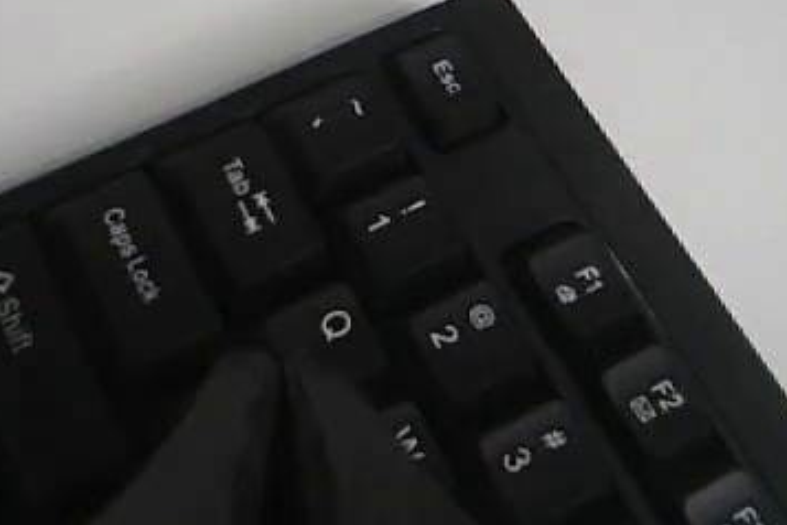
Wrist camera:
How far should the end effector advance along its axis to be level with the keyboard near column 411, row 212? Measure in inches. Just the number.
2.0
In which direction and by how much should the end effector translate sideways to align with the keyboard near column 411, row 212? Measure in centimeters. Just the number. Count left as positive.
-2.1
